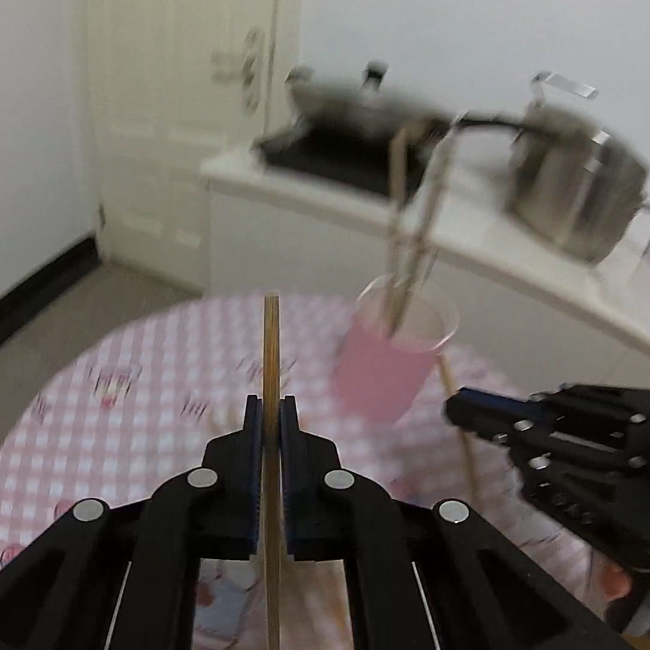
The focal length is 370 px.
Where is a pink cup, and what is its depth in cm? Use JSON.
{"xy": [380, 371], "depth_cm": 27.2}
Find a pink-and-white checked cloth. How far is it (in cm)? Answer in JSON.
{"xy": [134, 412], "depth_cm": 31.0}
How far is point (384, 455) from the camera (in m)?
0.294
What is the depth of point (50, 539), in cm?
5.4
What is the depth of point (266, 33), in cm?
77.5
